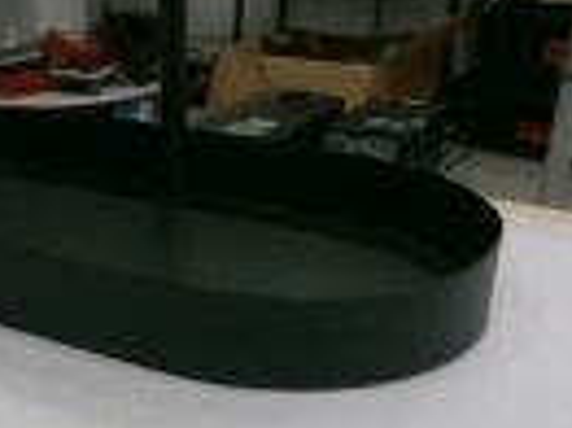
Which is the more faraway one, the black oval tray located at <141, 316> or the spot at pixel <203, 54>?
spot at pixel <203, 54>

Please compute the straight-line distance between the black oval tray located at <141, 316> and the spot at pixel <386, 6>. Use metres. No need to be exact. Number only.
3.13

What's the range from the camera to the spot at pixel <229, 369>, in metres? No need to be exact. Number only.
0.28

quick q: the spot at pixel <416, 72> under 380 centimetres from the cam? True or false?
true

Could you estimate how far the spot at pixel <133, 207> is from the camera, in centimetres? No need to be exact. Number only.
42

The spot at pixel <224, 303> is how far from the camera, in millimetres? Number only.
273

